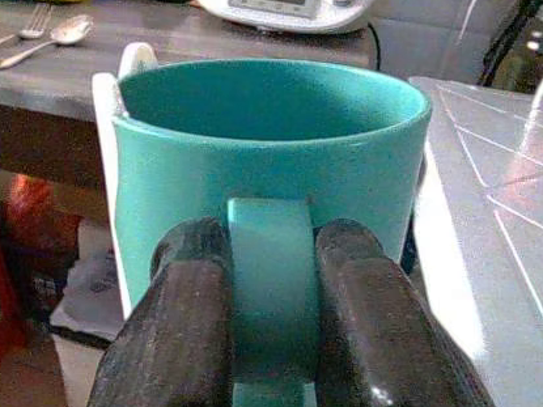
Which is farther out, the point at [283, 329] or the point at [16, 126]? point at [16, 126]
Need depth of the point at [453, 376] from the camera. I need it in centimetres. 6.2
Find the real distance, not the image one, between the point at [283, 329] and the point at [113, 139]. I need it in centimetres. 5.5
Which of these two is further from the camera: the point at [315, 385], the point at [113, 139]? point at [113, 139]
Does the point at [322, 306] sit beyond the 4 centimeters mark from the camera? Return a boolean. true
